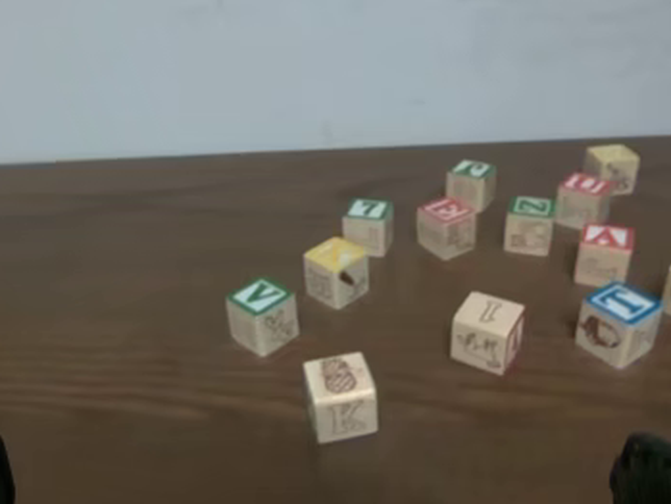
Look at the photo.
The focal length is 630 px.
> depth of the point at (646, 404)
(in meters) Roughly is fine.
0.32 meters
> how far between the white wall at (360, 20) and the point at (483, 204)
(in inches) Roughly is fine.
8 inches
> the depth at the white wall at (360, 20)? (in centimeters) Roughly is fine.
56 centimeters
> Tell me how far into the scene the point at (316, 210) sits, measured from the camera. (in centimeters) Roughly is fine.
51 centimeters
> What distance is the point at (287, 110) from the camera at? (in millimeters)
605 millimeters
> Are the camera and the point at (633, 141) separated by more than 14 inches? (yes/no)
Yes
